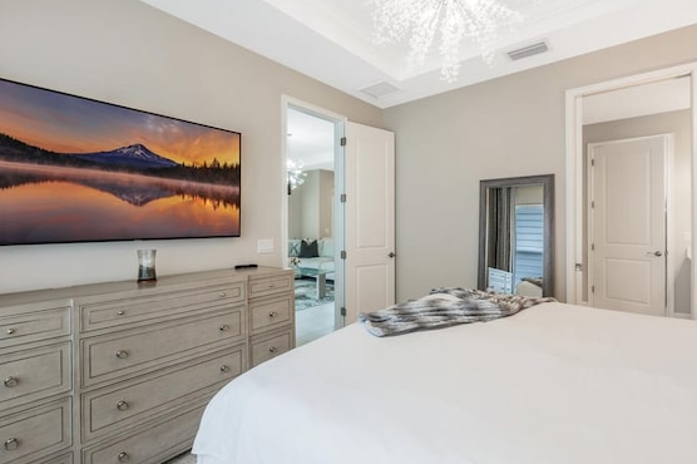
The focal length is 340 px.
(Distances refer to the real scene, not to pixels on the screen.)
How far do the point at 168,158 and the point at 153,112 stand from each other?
31cm

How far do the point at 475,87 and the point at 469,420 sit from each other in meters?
3.34

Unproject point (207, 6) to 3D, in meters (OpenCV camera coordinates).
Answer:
(-0.92, -1.46, 2.22)

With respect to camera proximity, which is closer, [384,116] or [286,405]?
[286,405]

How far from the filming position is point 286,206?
10.1 feet

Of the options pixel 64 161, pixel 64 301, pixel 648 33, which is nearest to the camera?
pixel 64 301

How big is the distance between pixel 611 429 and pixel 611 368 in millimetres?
453

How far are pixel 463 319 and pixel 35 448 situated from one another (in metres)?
1.99

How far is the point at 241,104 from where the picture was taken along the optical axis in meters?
2.73

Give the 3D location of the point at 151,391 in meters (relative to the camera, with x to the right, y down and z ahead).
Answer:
(-1.04, 0.84, 1.80)

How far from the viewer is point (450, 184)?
3613 mm

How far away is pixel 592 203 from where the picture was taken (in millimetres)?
4560

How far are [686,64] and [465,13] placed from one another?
1.67 m

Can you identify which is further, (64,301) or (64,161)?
(64,161)

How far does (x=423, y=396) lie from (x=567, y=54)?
124 inches

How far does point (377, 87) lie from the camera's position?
351 centimetres

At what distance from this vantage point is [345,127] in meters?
3.61

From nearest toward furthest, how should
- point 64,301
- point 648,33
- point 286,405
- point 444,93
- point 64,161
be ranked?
point 286,405 < point 64,301 < point 64,161 < point 648,33 < point 444,93

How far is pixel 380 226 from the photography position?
390cm

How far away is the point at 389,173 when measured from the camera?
13.1ft

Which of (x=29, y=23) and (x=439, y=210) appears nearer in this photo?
(x=29, y=23)

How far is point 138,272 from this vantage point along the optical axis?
6.82ft

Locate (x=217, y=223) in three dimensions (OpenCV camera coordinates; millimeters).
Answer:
(-957, -59, 2490)
